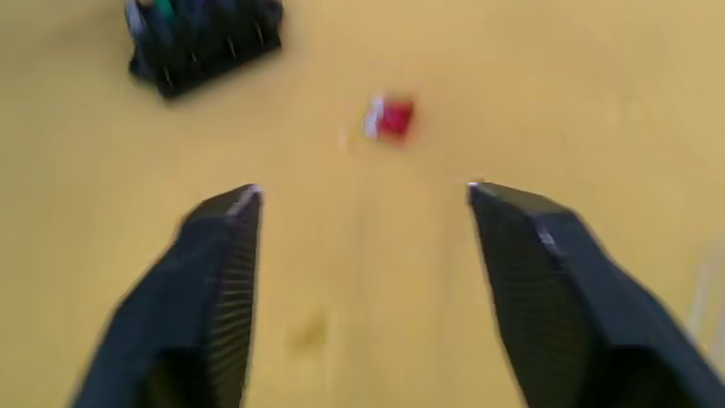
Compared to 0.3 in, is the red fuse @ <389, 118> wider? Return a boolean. true
